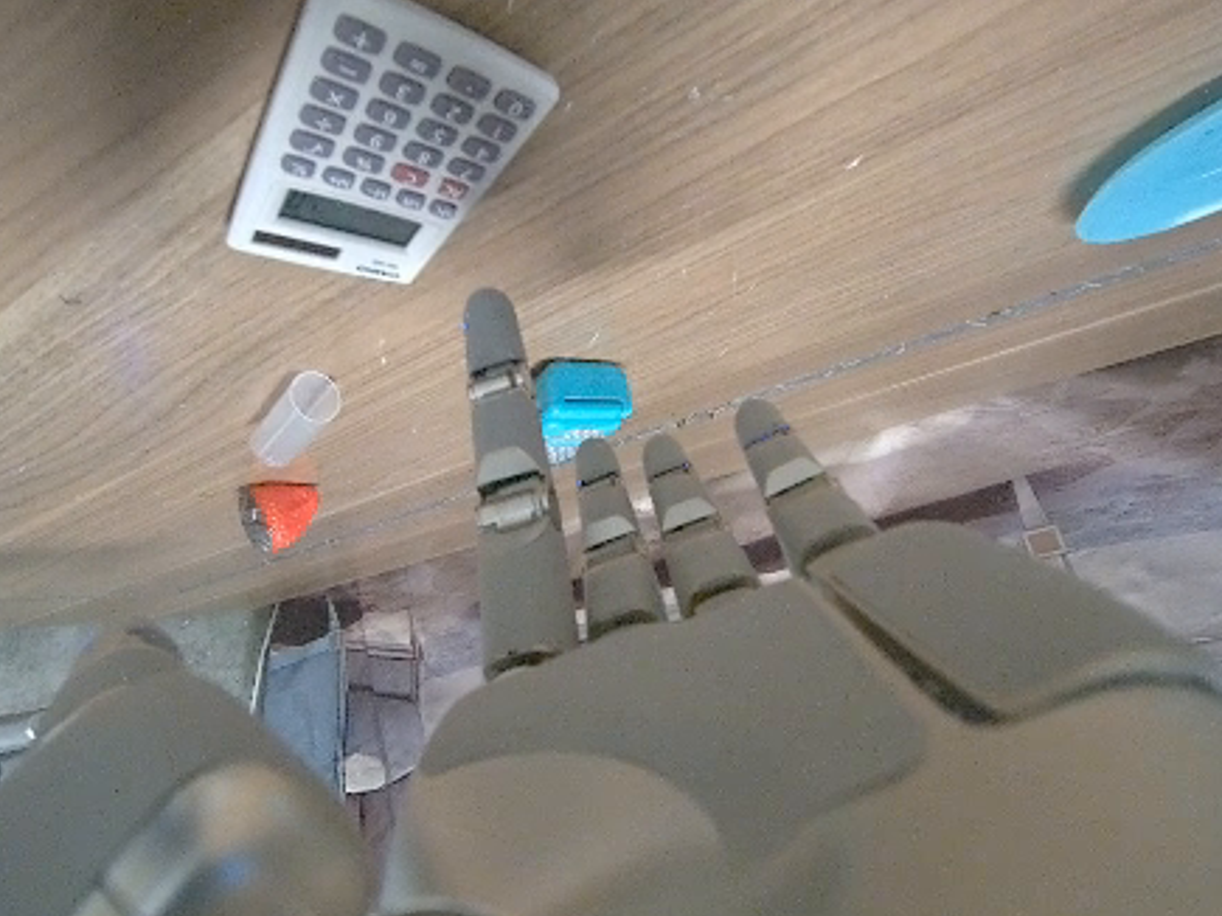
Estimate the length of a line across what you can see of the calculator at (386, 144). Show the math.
Real span ≈ 5.4 cm
Opposite edges: (271, 103), (490, 182)
Span in pixels = sqrt((490 - 271)^2 + (182 - 103)^2) = 233 px
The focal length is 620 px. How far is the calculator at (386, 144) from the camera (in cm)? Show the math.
Distance from the camera = focal length * real span / span in pixels = 620 * 5.4 / 233 = 14.4 cm
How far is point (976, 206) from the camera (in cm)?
24.6
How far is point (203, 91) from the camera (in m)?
0.136
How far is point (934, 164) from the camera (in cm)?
21.3
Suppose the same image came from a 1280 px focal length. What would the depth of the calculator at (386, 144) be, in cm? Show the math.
Distance from the camera = focal length * real span / span in pixels = 1280 * 5.4 / 233 = 29.7 cm
